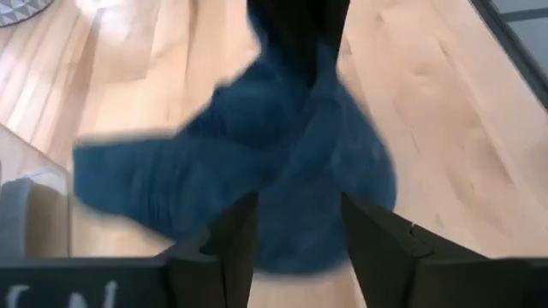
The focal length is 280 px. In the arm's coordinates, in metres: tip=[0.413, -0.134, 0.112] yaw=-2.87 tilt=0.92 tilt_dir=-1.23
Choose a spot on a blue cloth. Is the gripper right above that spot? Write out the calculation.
Blue cloth: at (258, 172)
Going straight down, the gripper lands at: (304, 261)
Gap right in the picture ≈ -0.030 m
Gap up in the picture ≈ 0.056 m
Picture right, in the arm's axes = (cos(yaw), sin(yaw)) = (cos(-2.87), sin(-2.87)) = (-0.963, -0.268)
Picture up, in the arm's axes = (-sin(yaw), cos(yaw)) = (0.268, -0.963)
Move = gap right × picture right + gap up × picture up = -0.030 × (-0.963, -0.268) + 0.056 × (0.268, -0.963) = (0.044, -0.046) m
New position = tip + move = (0.413, -0.134) + (0.044, -0.046) = (0.457, -0.180) m
Length of the move = √(0.044² + (-0.046)²) = 0.064 m
Lined up (within 0.02 m)? 0.064 ≥ 0.02, so no
